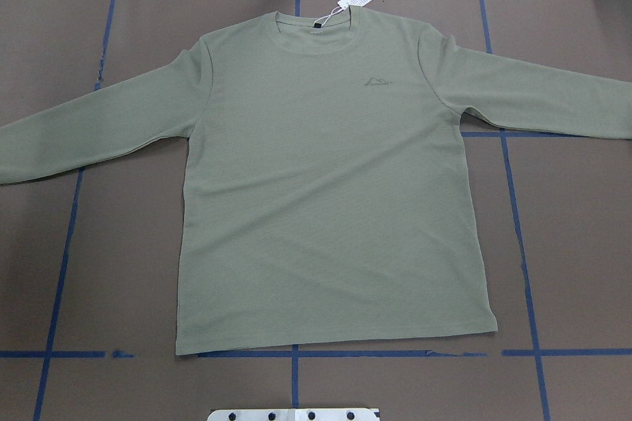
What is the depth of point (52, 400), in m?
0.73
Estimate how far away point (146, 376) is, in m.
0.74
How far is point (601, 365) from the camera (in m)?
0.76
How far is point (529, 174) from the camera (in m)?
0.87
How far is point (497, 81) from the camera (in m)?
0.94
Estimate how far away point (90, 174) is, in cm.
86.2
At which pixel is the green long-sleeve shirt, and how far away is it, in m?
(327, 202), 0.854 m
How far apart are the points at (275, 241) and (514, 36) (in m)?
0.67
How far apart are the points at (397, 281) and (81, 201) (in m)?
0.58
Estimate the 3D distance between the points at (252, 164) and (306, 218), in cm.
14.8
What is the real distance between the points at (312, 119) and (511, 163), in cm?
39.1
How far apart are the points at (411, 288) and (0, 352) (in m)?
0.68
